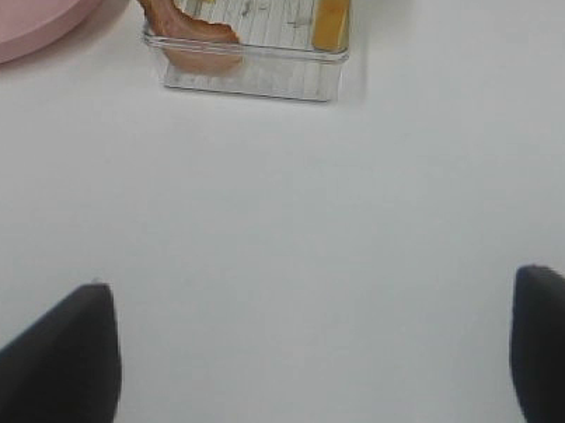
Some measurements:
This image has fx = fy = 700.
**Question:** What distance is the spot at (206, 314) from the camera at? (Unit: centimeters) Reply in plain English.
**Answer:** It's 37.7 cm away.

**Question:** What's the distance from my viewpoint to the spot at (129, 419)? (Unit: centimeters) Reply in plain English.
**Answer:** Roughly 34.7 cm from the viewpoint.

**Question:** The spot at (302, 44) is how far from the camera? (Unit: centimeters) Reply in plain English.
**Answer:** It's 49.7 cm away.

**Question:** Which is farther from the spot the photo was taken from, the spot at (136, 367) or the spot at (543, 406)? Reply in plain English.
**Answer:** The spot at (136, 367) lies farther out.

